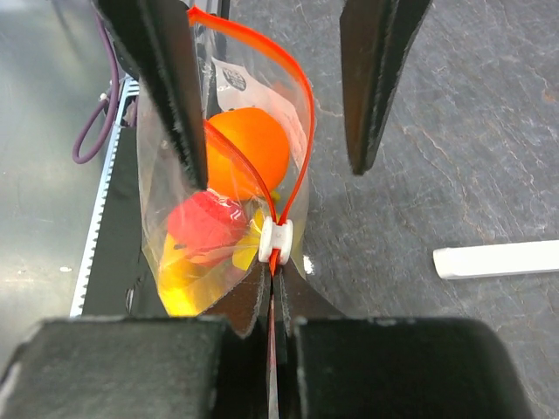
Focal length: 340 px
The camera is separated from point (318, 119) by 453mm.
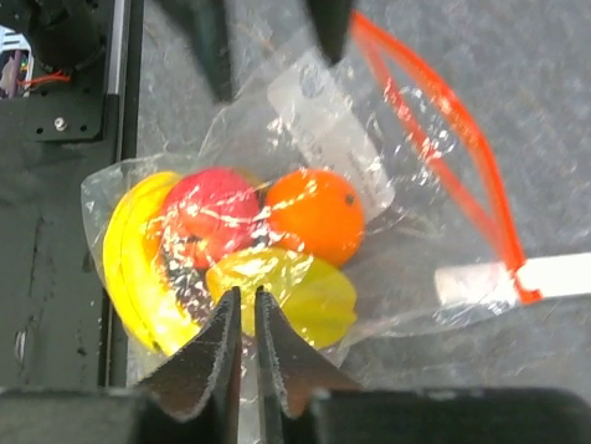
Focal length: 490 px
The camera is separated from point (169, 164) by 419mm.
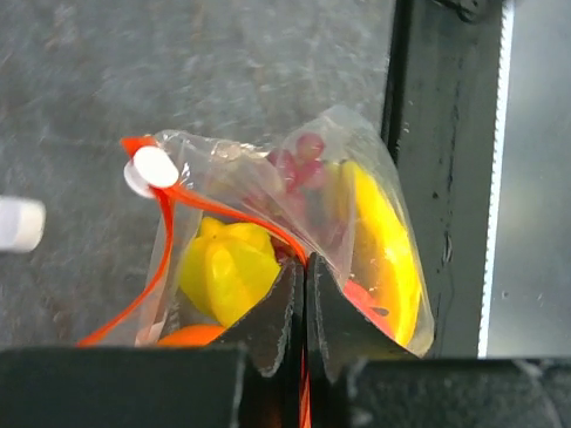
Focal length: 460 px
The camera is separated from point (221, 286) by 252mm.
